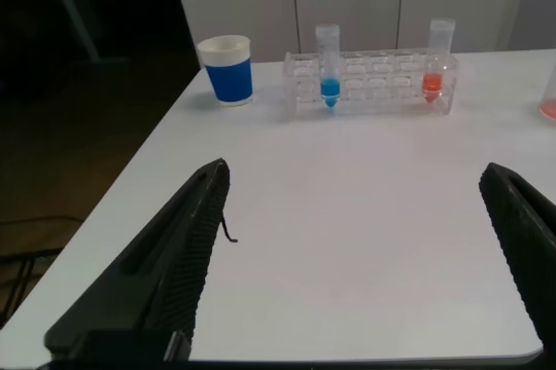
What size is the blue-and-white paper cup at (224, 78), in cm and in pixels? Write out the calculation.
True span ≈ 10.6 cm
Endpoints: (223, 36), (226, 105)
Span in the image = √((226 − 223)² + (105 − 36)²) = 69 px
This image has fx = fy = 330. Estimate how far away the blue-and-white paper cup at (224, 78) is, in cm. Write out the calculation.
Depth = focal length × true span / span in the image = 330 × 10.6 / 69 = 50.7 cm
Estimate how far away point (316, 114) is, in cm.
50.1
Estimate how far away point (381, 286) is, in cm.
27.9
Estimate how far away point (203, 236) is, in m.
0.093
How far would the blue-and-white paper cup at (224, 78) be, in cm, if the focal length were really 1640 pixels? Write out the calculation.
Depth = focal length × true span / span in the image = 1640 × 10.6 / 69 = 251.9 cm
